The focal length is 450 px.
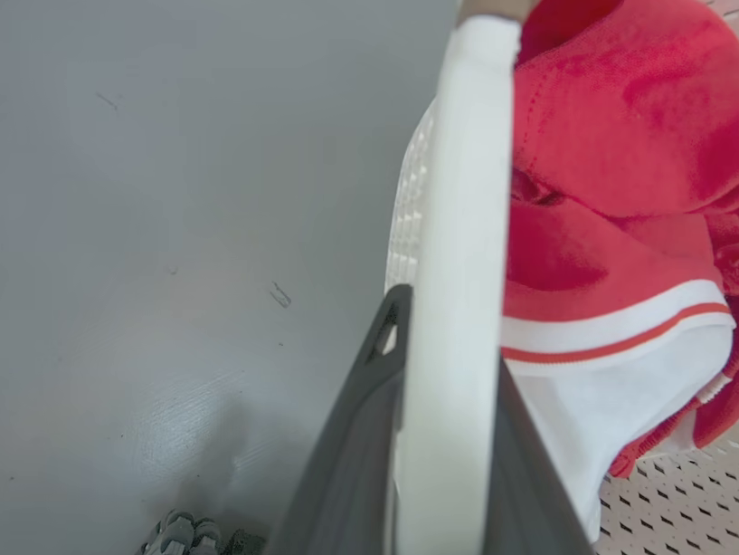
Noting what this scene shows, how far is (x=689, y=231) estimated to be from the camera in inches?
5.24

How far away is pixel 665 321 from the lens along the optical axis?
0.116 meters

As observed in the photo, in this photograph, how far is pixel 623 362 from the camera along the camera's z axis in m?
0.114

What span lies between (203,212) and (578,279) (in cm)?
19.5

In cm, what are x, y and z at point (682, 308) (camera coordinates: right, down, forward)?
(9.0, 0.9, 11.9)

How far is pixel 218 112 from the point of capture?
22.9cm

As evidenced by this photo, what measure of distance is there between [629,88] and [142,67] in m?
0.220

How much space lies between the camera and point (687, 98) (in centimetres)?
11.3

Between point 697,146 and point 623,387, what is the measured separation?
0.072m

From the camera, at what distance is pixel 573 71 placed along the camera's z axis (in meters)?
0.104

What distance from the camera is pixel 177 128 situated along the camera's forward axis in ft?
0.756

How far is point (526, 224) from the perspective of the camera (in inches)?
4.58

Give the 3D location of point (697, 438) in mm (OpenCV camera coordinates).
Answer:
(155, 77, 193)

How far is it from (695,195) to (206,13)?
0.228m

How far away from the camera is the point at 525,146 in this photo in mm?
109

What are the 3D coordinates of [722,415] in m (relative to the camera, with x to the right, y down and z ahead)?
(0.160, 0.063, 0.184)

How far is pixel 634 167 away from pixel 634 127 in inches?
0.43
